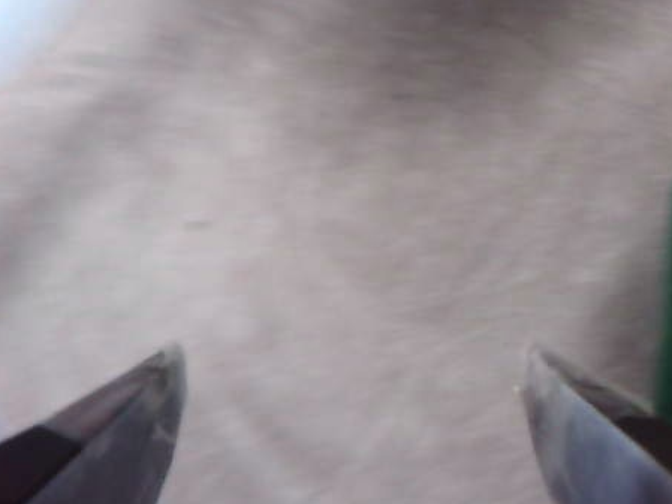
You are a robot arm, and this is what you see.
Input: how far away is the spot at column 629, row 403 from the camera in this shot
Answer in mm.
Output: 107 millimeters
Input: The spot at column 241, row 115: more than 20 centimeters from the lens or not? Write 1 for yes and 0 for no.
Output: 1
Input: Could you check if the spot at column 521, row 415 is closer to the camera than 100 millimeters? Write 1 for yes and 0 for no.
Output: 0
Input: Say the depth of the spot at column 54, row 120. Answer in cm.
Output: 43.8 centimeters
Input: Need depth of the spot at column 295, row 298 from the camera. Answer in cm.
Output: 29.9 centimeters
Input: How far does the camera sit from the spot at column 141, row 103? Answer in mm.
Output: 395 millimeters
